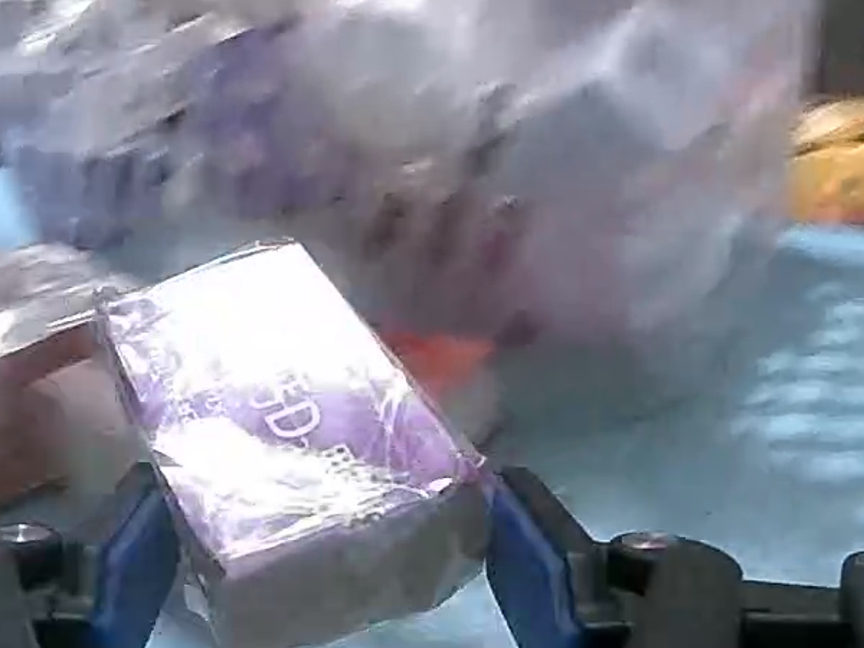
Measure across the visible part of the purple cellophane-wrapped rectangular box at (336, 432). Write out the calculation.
Real span ≈ 3.5 cm
Edges: (170, 495), (427, 399)
Span in pixels = √((427 - 170)² + (495 - 399)²) = 274 px
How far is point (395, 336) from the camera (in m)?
0.265
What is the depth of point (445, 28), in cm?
22.9
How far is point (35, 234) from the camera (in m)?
0.369
